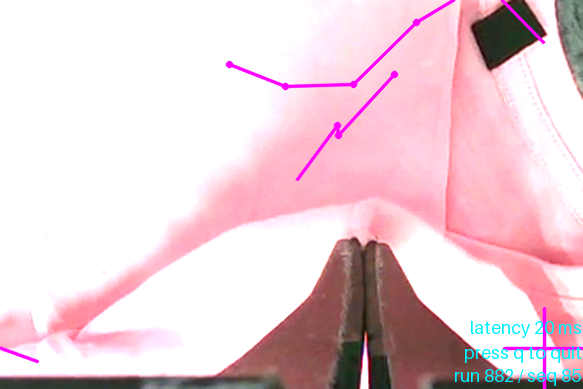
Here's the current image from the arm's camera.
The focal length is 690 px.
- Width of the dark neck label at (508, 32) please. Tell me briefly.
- Approximately 20 mm.
